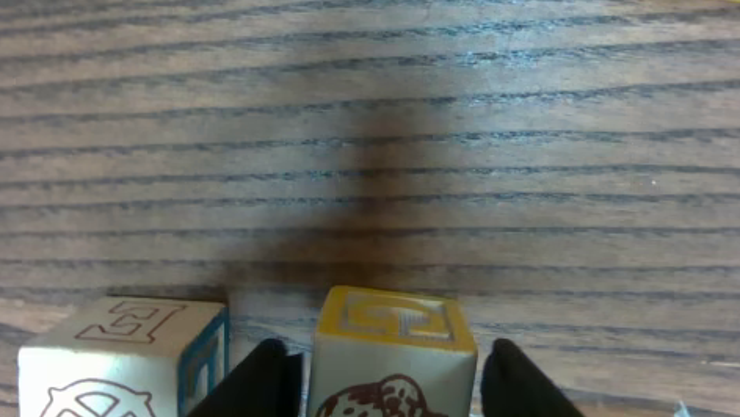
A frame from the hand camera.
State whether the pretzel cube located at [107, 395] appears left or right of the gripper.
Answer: left
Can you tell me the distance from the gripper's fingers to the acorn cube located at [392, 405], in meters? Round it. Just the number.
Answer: 0.01
